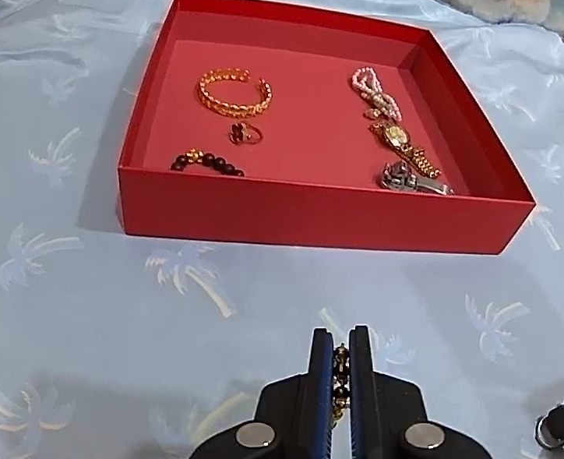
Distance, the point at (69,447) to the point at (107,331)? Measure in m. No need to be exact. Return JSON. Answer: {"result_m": 0.06}
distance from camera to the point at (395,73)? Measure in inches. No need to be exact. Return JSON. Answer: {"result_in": 17}
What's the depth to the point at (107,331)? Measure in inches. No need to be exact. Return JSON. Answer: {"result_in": 9}
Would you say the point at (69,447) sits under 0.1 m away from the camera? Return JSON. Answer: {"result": false}
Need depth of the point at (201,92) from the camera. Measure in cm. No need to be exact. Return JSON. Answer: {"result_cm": 35}
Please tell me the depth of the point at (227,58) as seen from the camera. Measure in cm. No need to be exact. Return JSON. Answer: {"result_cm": 40}
